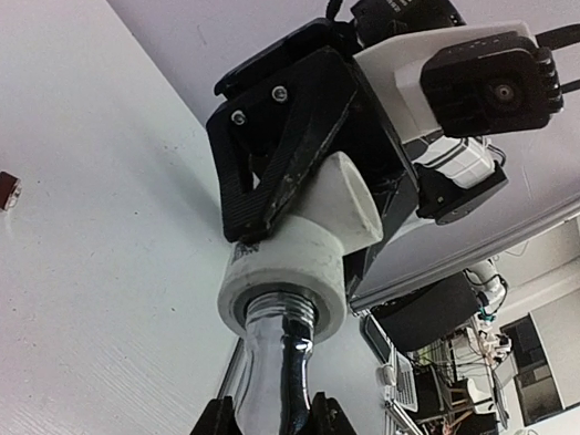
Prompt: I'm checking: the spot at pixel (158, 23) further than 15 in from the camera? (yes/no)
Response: yes

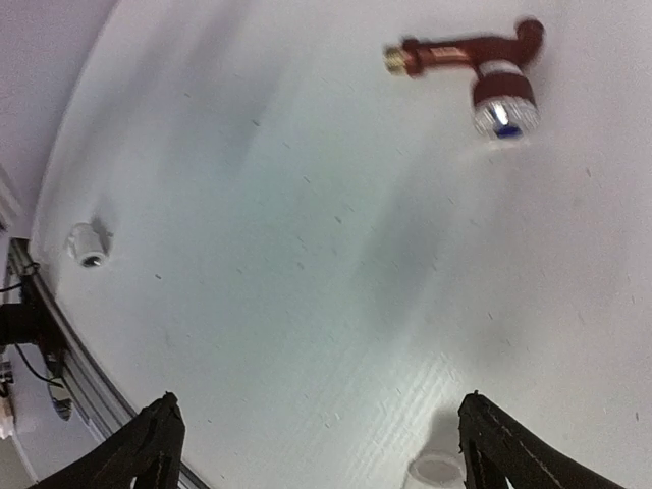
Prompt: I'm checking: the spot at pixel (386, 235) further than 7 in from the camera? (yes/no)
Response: yes

